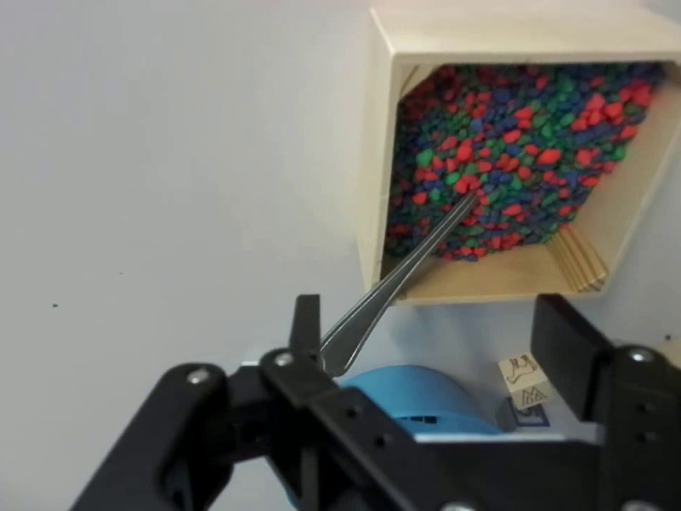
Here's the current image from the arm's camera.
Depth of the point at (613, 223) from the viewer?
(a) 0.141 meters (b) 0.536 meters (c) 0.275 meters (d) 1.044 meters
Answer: (c) 0.275 meters
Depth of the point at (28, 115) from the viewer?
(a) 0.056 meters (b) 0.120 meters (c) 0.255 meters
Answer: (c) 0.255 meters
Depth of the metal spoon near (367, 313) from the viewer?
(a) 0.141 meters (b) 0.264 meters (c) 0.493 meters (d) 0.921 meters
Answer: (b) 0.264 meters
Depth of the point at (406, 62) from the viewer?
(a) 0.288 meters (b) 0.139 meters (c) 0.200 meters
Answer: (c) 0.200 meters
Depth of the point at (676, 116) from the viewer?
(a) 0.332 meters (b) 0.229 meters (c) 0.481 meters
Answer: (b) 0.229 meters
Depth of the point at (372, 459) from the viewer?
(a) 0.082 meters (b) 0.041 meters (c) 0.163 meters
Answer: (a) 0.082 meters
